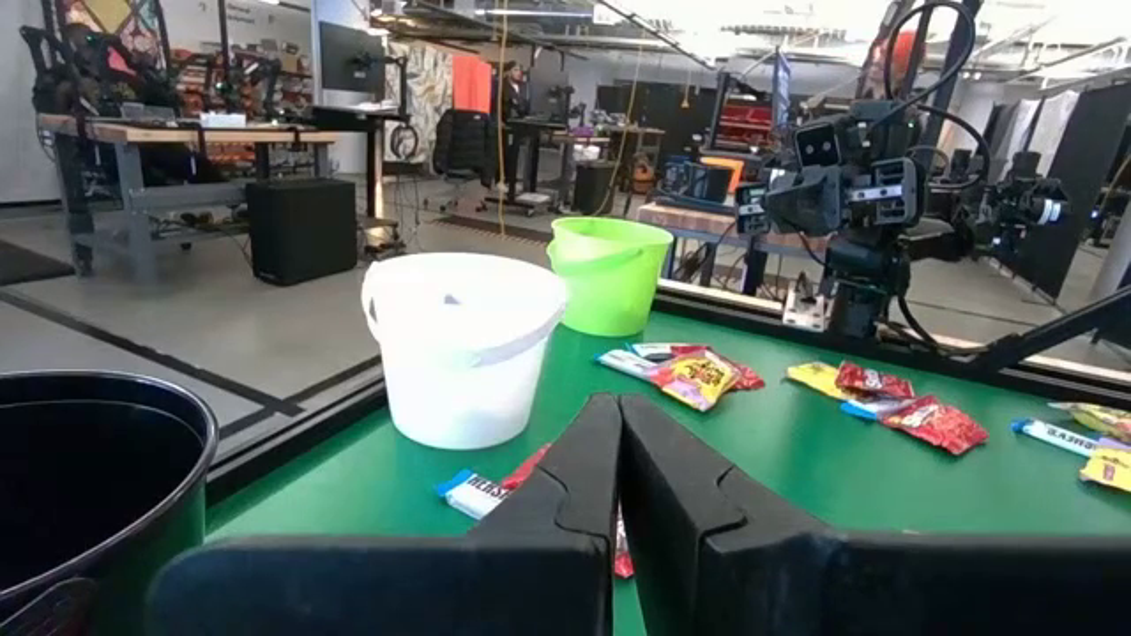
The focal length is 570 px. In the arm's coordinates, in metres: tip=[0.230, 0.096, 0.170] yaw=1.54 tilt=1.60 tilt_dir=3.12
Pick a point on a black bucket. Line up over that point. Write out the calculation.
Black bucket: pixel (108, 433)
Going straight down, the gripper lands: below the image
Error right in the image ≈ -0.206 m
Error up in the image ≈ 0.121 m
Image right, in the arm's axes = (cos(yaw), sin(yaw)) = (cos(1.54), sin(1.54)) = (0.031, 1.000)
Image up, in the arm's axes = (-sin(yaw), cos(yaw)) = (-1.000, 0.031)
Move = error right * image right + error up * image up = -0.206 * (0.031, 1.000) + 0.121 * (-1.000, 0.031) = (-0.127, -0.202) m
Goal = tip + move = (0.230, 0.096) + (-0.127, -0.202) = (0.103, -0.106) m
Distance to move = sqrt((-0.127)^2 + (-0.202)^2) = 0.239 m
Lined up to begin with (within 0.02 m)? 0.239 >= 0.02, so no
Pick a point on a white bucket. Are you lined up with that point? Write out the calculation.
White bucket: pixel (485, 325)
Going straight down, the gripper lands: below the image
Error right in the image ≈ -0.062 m
Error up in the image ≈ 0.259 m
Image right, in the arm's axes = (cos(yaw), sin(yaw)) = (cos(1.54), sin(1.54)) = (0.031, 1.000)
Image up, in the arm's axes = (-sin(yaw), cos(yaw)) = (-1.000, 0.031)
Move = error right * image right + error up * image up = -0.062 * (0.031, 1.000) + 0.259 * (-1.000, 0.031) = (-0.261, -0.054) m
Goal = tip + move = (0.230, 0.096) + (-0.261, -0.054) = (-0.031, 0.042) m
Distance to move = sqrt((-0.261)^2 + (-0.054)^2) = 0.267 m
Lined up (within 0.02 m)? 0.267 >= 0.02, so no
